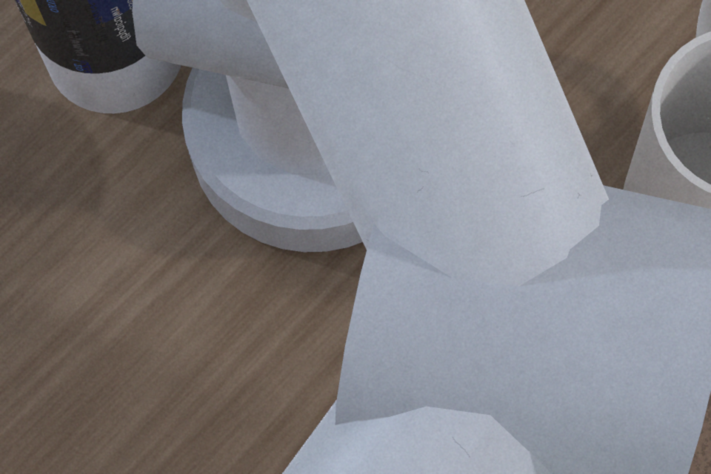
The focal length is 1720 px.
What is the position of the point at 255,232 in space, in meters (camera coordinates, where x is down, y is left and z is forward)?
(-0.002, 0.041, 0.698)

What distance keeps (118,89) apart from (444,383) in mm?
336

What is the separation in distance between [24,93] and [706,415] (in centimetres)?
31.6

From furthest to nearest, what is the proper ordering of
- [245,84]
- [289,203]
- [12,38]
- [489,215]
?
[12,38] → [289,203] → [245,84] → [489,215]

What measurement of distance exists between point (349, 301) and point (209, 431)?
77 millimetres

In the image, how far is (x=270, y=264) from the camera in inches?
27.83

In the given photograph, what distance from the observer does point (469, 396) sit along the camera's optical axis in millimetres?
412

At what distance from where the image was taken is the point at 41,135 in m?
0.730

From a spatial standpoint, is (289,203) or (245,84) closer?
(245,84)

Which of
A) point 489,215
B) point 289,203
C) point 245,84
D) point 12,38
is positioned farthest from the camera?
point 12,38

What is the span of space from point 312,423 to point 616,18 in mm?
219

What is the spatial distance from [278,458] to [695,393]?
0.994 feet

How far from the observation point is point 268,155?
26.58 inches

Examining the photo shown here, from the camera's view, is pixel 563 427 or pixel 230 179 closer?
pixel 563 427

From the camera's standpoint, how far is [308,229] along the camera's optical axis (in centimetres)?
67.9

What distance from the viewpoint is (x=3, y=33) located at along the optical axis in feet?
2.449

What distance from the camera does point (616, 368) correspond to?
40.4cm

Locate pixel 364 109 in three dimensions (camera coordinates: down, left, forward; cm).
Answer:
(-2.9, -0.2, 39.6)

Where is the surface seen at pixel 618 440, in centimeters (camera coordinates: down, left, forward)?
(4.8, -6.2, 40.9)

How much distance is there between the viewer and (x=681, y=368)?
0.402 metres

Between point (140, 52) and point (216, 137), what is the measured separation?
4.6cm

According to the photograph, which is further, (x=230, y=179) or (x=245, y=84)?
(x=230, y=179)

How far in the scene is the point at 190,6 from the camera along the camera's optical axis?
557mm
